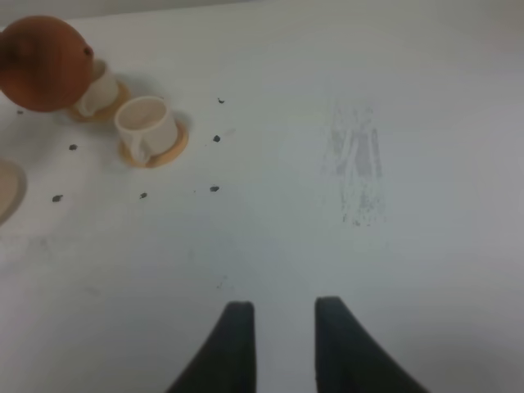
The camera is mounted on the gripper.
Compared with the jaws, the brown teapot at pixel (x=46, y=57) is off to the left.
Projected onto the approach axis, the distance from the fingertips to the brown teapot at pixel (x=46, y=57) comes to 343 millimeters.
